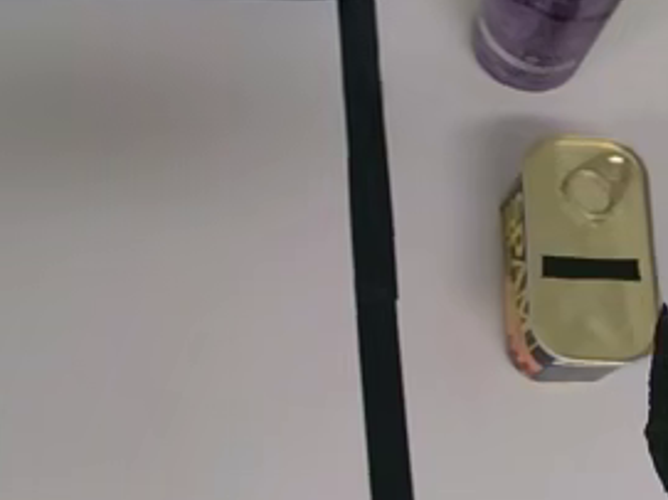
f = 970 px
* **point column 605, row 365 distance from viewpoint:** 0.390 metres
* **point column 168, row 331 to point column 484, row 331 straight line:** 0.138 metres
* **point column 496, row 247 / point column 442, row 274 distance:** 0.029 metres
